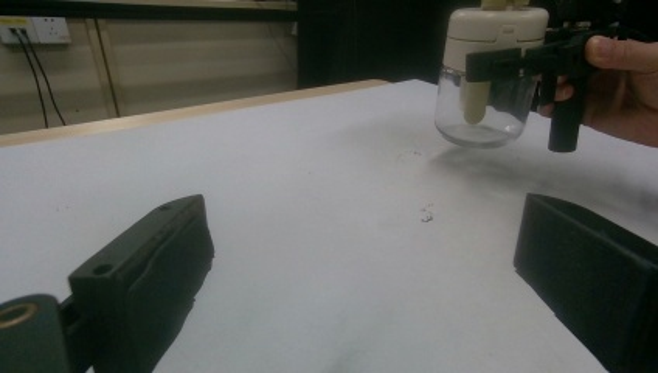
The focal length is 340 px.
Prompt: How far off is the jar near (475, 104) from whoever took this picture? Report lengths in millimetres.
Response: 301 mm

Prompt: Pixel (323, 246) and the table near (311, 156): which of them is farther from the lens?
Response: the table near (311, 156)

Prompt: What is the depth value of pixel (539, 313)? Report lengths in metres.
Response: 0.198 m

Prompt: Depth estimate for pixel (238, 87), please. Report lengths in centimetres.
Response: 168.6 cm

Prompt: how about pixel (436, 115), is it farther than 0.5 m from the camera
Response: no

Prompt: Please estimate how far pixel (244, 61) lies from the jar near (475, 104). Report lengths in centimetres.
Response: 153.7 cm

